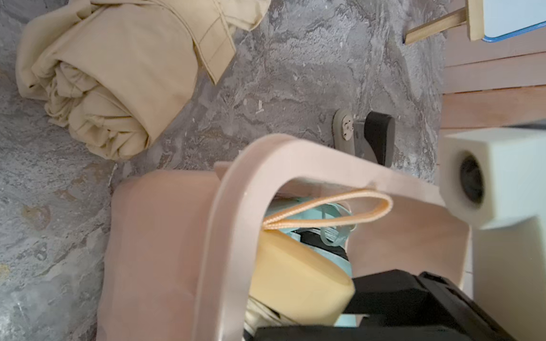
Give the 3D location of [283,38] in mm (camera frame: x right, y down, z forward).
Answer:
(7, -116, 316)

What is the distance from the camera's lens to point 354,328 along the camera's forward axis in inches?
5.39

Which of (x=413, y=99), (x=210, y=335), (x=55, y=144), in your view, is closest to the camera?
(x=210, y=335)

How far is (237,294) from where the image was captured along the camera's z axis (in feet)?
0.294

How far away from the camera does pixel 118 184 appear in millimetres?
195

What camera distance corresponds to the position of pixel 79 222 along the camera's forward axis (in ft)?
0.598

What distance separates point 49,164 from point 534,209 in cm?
22.0

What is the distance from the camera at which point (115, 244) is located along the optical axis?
0.181 meters

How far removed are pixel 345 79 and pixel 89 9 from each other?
31.3 cm

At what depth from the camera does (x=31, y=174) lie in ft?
0.529

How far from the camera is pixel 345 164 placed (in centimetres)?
12.7

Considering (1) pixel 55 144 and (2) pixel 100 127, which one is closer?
(2) pixel 100 127

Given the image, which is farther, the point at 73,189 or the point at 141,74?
the point at 73,189

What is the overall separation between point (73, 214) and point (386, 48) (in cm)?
44.6

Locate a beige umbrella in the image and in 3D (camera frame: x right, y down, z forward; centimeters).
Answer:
[138,60], at (-6.6, -5.1, 15.1)

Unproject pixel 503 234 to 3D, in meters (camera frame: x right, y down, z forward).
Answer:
(0.084, 0.023, 0.133)

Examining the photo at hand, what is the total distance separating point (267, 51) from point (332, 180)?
208mm

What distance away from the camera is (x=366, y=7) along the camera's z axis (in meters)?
0.428
